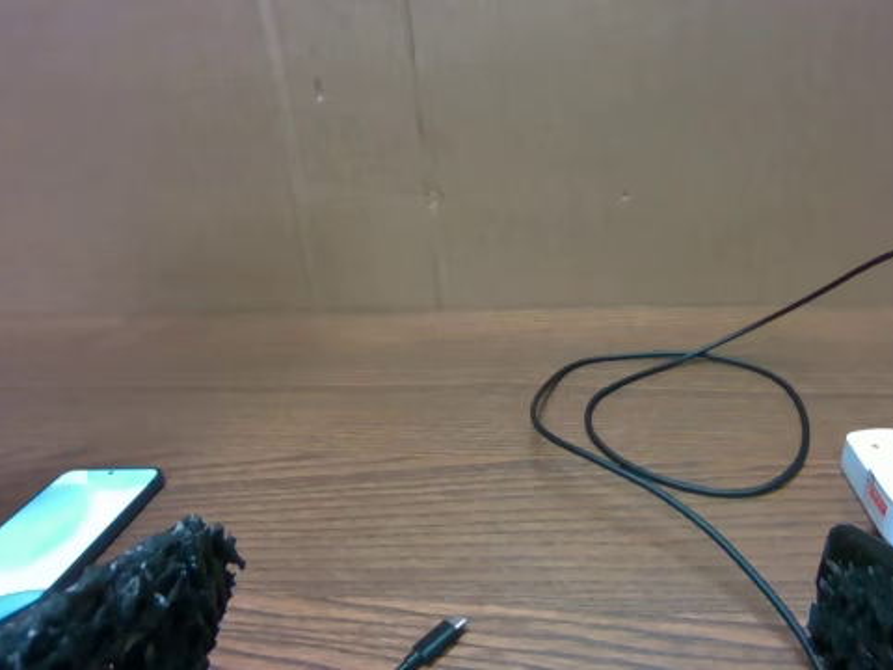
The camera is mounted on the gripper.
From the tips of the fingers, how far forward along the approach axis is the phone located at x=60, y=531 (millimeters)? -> Approx. 205 millimeters.
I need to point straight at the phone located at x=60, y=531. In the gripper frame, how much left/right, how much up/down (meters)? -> It's 0.284 meters to the left and 0.188 meters down in the gripper's frame.
